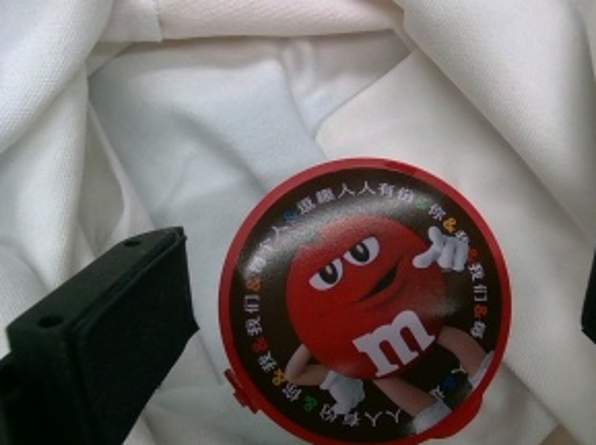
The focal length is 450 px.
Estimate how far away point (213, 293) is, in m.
0.169
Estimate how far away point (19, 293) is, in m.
0.118
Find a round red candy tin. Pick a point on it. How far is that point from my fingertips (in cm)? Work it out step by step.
Where the fingertips would meet: pixel (398, 255), depth ~ 11.2 cm
Round red candy tin: pixel (366, 289), depth ~ 9.5 cm
Forward = object depth - fingertip depth = 9.5 - 11.2 = -1.7 cm
Right of the fingertips ~ -0.8 cm
Down from the fingertips ~ 0.7 cm
Total distance = sqrt(forward**2 + right**2 + down**2) = sqrt((-1.7)**2 + (-0.8)**2 + 0.7**2) = 2.0 cm
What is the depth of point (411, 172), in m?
0.101
